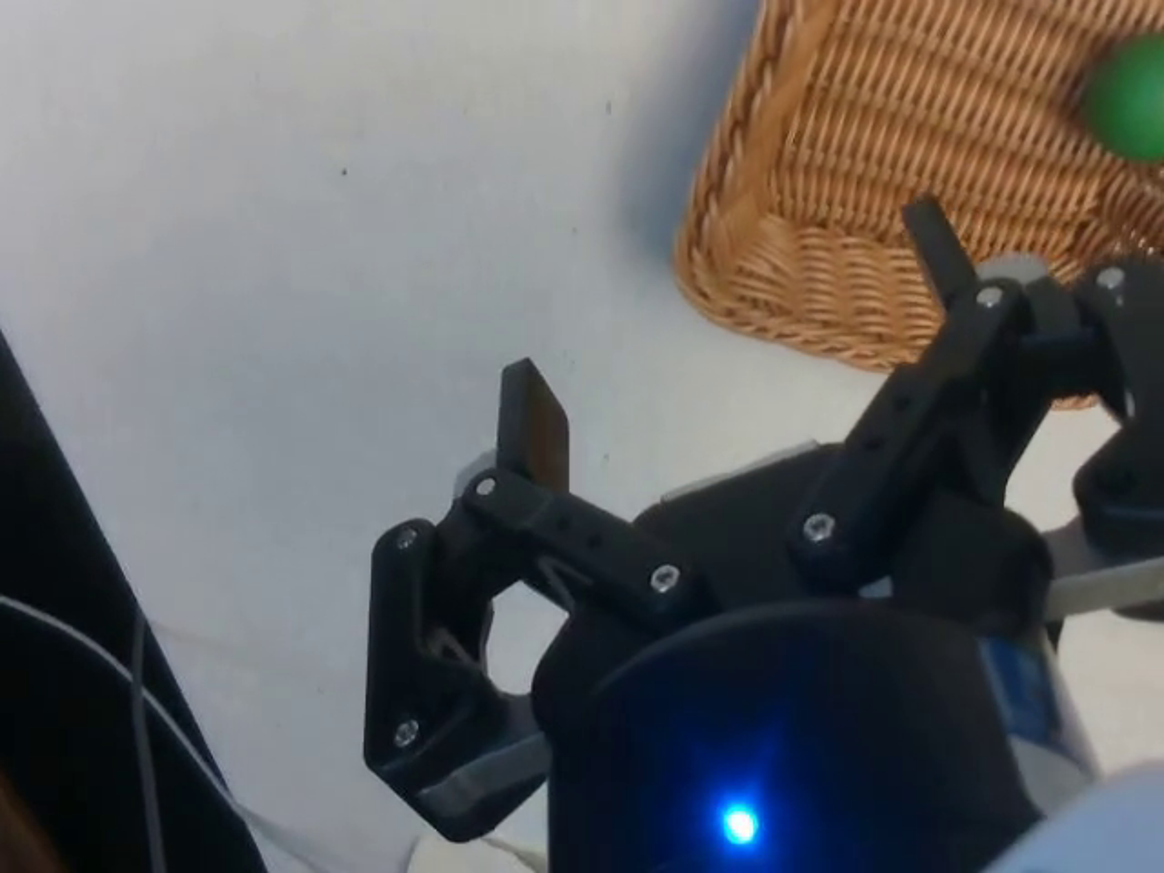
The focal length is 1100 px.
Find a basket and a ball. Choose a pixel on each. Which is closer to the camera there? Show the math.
Basket: pixel (873, 182), depth ≈ 43.9 cm
Ball: pixel (1132, 88), depth ≈ 38.1 cm
Comparison: 38.1 < 43.9
Closer to the camera: ball
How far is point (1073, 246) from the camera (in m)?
0.454
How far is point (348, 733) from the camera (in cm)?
73.1
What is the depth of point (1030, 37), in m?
0.401
